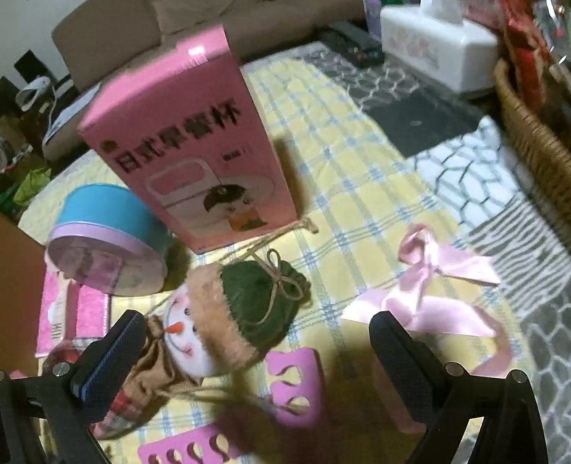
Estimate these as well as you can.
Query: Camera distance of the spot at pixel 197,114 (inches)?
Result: about 5.0 inches
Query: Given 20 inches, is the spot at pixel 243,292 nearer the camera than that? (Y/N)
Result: Y
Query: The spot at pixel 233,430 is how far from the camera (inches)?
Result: about 5.6 inches
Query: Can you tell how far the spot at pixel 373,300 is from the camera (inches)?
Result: about 6.9 inches
